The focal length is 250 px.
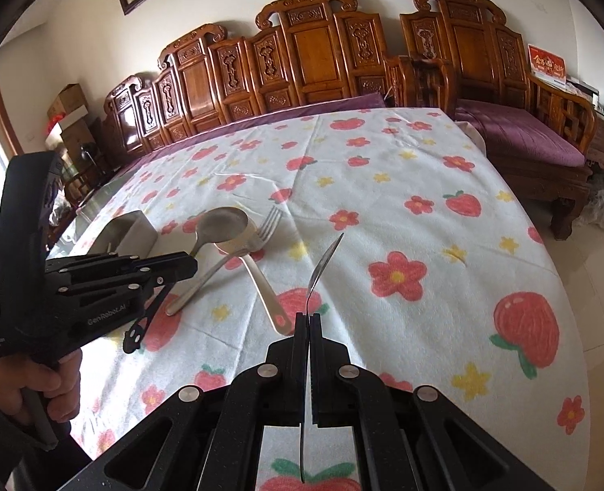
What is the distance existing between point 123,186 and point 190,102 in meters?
0.846

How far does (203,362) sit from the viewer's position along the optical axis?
20.1 centimetres

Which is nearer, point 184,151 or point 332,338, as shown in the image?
point 332,338

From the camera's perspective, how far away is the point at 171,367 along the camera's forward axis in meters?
0.202

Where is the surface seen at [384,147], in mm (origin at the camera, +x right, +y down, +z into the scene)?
(142, -173, 398)

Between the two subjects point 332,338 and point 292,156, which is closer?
point 332,338

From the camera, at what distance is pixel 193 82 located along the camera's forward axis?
116.2cm

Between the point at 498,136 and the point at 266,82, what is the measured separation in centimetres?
109.6

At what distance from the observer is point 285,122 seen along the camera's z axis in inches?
24.19

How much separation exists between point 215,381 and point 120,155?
2.134 meters

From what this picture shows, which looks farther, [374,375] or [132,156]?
[132,156]

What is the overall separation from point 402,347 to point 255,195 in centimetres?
29.6

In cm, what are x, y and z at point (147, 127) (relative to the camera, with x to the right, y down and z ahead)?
(-108.6, -84.6, 137.7)

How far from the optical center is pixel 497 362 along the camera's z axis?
0.135 m

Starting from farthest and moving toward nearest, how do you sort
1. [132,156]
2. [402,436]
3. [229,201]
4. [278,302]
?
[132,156], [229,201], [278,302], [402,436]

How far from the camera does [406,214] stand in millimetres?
270

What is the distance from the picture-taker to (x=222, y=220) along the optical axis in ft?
0.695

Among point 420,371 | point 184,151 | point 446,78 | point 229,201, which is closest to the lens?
point 420,371

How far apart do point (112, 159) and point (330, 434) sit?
2.319 meters

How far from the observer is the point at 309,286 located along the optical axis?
0.753ft

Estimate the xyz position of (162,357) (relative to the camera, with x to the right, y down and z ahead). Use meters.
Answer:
(-0.146, 0.114, 0.212)

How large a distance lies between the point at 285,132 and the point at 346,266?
43.3cm

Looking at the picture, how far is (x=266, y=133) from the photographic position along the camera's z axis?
1.916ft
